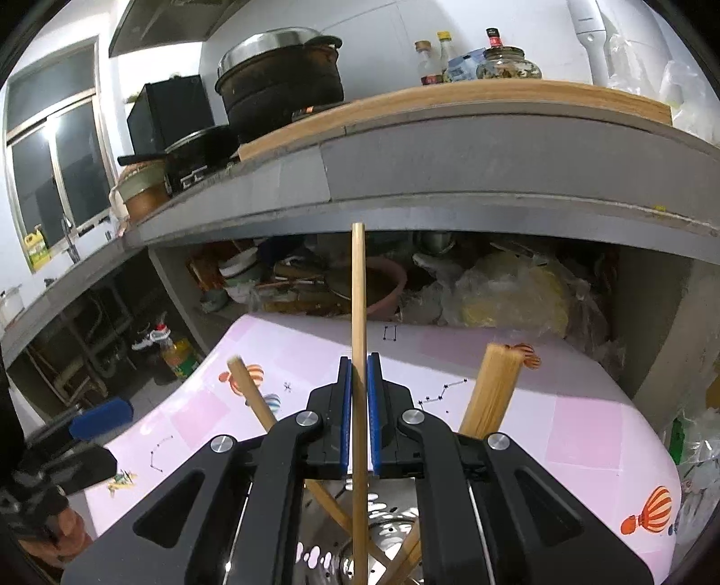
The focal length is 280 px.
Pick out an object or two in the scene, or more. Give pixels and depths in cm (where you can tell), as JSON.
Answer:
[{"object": "perforated steel utensil holder", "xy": [383, 545]}, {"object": "wooden chopstick", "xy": [359, 311], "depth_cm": 12.3}]

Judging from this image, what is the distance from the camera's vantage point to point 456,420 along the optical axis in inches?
10.90

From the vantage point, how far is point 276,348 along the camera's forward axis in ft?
1.454

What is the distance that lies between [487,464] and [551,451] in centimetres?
24.6

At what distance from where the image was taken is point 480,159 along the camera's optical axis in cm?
16.1

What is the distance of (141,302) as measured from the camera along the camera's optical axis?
1.182 m

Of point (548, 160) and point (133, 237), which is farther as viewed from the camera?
point (133, 237)

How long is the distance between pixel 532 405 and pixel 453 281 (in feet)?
0.981

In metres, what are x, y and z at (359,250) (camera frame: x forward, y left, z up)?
(0.134, -0.001, 0.023)

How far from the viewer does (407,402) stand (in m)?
0.091

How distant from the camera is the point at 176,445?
1.022ft

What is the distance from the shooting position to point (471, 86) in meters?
0.142

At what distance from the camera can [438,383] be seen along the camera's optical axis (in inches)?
12.77

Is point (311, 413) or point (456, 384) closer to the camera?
point (311, 413)

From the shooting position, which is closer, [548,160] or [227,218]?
[548,160]

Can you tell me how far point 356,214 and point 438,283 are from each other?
30.6 centimetres

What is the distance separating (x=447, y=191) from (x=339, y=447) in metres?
0.184

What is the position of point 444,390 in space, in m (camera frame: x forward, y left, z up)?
(0.313, -0.107, -0.115)
